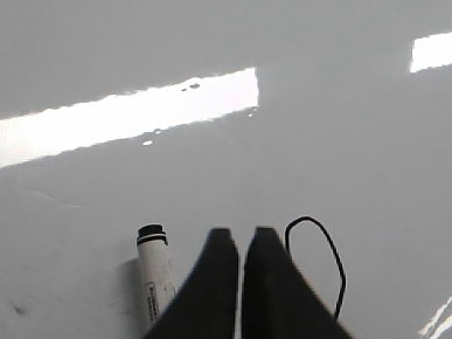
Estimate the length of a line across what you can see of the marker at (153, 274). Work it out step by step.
True span ~ 1.6 cm
Endpoints: (141, 276), (172, 271)
Apparent span = sqrt((172 - 141)**2 + (276 - 271)**2) = 31 px
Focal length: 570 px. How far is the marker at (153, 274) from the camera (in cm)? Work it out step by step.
Depth = focal length * true span / apparent span = 570 * 1.6 / 31 = 29.4 cm
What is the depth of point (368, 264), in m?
0.361
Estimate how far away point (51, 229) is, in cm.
30.4
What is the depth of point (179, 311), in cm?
8.1
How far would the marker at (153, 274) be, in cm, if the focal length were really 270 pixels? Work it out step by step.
Depth = focal length * true span / apparent span = 270 * 1.6 / 31 = 13.9 cm
